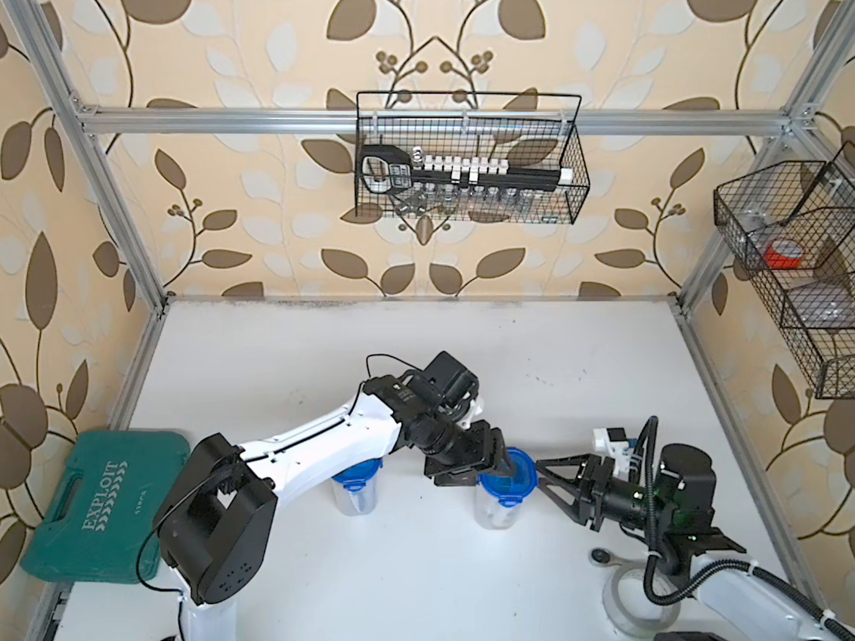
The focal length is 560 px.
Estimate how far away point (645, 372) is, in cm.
110.8
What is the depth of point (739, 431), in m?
1.07
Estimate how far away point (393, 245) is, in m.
1.15
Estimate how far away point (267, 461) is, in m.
0.51
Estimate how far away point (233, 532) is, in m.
0.47
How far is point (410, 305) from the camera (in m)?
1.23
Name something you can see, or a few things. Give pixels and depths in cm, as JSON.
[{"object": "left clear toiletry cup", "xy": [354, 503], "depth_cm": 87.6}]
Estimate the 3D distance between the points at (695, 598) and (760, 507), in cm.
42.9
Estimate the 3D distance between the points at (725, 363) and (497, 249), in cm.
52.9
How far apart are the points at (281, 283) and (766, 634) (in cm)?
101.8
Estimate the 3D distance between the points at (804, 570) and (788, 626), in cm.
54.5
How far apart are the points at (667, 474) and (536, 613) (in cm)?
30.0
